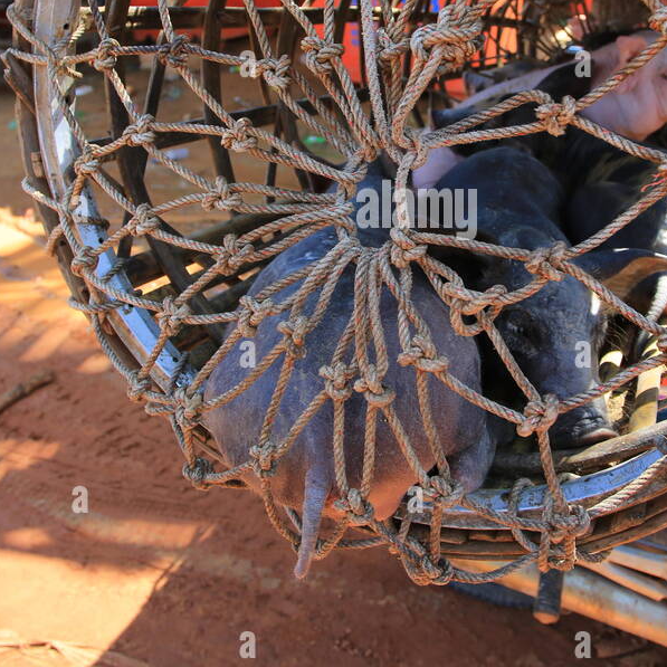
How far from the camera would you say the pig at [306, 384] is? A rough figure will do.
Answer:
around 913mm
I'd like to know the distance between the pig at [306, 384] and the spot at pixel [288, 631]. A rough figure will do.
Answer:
around 792mm
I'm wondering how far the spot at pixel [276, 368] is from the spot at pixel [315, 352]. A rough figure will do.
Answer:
around 50mm
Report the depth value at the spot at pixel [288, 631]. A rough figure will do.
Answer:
around 1534mm
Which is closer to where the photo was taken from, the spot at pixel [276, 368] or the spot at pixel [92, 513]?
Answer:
the spot at pixel [276, 368]
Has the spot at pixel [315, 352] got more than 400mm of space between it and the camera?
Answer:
yes
